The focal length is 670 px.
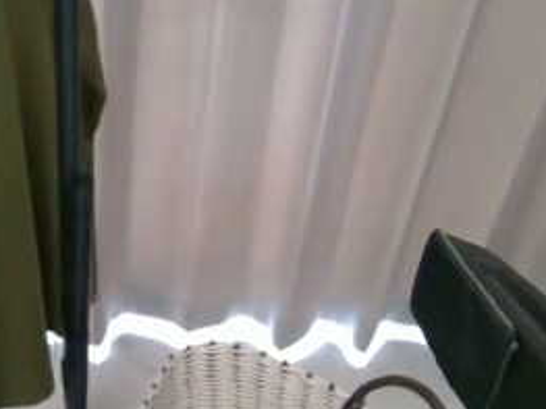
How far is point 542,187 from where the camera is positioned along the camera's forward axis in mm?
1625

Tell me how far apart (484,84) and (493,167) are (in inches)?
7.89

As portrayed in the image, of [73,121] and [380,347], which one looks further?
[380,347]

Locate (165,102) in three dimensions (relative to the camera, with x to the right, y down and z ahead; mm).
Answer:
(-209, -196, 1295)

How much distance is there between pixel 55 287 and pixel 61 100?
0.655 feet

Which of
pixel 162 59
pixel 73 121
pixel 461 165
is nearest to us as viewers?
pixel 73 121

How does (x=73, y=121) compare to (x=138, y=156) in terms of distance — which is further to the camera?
(x=138, y=156)

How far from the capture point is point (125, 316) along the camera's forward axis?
5.133ft

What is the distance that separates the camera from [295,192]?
147.6 cm

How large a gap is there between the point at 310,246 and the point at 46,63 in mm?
1072

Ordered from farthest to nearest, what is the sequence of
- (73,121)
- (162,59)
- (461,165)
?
(461,165) → (162,59) → (73,121)

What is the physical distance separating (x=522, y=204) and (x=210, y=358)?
0.987 m

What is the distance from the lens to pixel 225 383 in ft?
3.002

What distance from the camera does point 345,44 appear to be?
132.0 cm

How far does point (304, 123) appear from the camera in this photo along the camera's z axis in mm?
1389

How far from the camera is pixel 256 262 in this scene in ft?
5.109

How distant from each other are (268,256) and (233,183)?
216 mm

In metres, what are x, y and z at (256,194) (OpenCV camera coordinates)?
(-0.041, -0.022, 1.454)

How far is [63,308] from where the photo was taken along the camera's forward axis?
0.669 m

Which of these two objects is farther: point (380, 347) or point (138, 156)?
point (380, 347)

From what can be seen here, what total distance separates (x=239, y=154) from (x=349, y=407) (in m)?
0.692

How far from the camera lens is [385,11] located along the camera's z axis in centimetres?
130.7

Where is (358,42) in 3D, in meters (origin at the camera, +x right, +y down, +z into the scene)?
(0.145, -0.294, 1.325)
